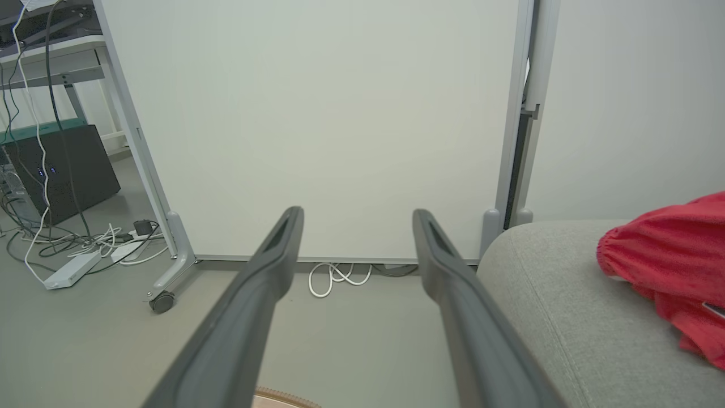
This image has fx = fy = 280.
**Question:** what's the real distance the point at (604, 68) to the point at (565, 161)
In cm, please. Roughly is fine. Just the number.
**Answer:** 20

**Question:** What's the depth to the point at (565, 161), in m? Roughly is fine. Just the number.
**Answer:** 0.64

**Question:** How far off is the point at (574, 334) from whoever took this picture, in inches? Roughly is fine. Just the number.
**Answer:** 10

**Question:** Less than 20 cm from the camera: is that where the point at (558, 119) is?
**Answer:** No.

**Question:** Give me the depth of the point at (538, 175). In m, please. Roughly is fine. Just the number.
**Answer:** 0.66

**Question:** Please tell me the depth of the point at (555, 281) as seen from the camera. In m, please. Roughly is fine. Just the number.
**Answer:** 0.32

